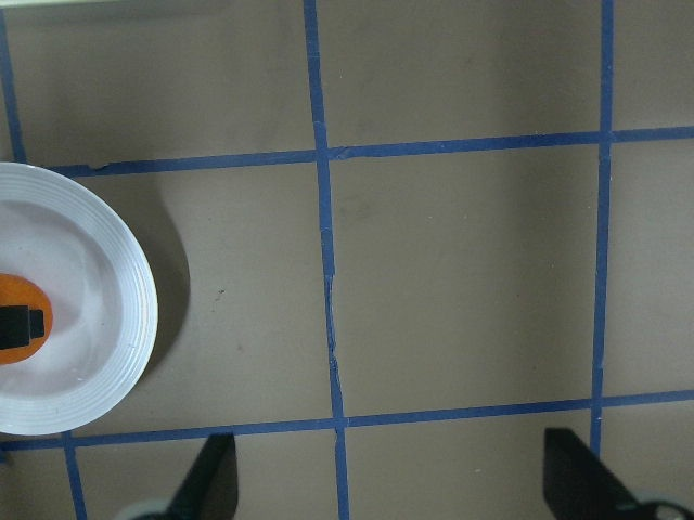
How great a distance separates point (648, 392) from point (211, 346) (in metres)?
0.403

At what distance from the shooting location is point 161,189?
1.372ft

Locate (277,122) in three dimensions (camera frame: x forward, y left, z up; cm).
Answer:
(41.3, 5.9, 11.2)

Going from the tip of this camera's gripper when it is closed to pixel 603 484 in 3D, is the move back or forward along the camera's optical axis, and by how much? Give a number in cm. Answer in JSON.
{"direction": "back", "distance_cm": 4.7}

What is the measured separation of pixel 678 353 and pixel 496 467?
0.649 feet

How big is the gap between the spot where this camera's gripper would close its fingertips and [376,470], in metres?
0.340

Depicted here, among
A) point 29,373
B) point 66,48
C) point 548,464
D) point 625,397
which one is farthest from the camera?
point 625,397

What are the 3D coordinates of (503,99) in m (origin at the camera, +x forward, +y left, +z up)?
(0.416, -0.127, 0.133)

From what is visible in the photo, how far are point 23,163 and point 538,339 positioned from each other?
1.522 ft

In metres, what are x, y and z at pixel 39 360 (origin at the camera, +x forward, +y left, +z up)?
(0.429, 0.264, -0.086)

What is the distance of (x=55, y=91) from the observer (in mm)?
401

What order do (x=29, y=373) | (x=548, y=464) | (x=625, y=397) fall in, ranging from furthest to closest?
(x=625, y=397), (x=29, y=373), (x=548, y=464)

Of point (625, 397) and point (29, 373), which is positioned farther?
point (625, 397)

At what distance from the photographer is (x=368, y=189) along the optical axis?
0.425 meters

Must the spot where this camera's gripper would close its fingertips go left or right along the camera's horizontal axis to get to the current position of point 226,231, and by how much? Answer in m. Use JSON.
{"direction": "left", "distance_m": 0.116}

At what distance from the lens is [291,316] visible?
1.449 ft

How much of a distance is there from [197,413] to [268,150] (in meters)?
0.242

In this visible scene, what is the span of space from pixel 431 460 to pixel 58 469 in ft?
1.125

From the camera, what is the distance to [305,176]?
16.58 inches

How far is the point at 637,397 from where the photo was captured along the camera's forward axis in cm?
46.8

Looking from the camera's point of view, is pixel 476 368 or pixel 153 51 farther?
pixel 476 368

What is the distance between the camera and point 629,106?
0.421m

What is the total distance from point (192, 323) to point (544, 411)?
330 mm

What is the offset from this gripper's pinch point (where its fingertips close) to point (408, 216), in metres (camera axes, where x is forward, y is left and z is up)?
(0.270, -0.039, 0.095)

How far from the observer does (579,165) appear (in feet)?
1.406

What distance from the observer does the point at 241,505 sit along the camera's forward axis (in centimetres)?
47.1

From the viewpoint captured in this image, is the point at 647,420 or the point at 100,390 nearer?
the point at 100,390
